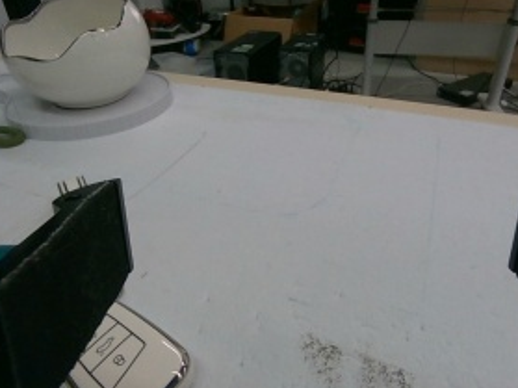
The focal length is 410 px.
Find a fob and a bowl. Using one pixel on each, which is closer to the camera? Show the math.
Fob: pixel (132, 366), depth ≈ 16.3 cm
Bowl: pixel (75, 49), depth ≈ 34.4 cm
Compare the depths: 16.3 < 34.4
Answer: fob
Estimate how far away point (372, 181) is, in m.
0.299
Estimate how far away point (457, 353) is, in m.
0.181
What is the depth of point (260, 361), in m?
0.180
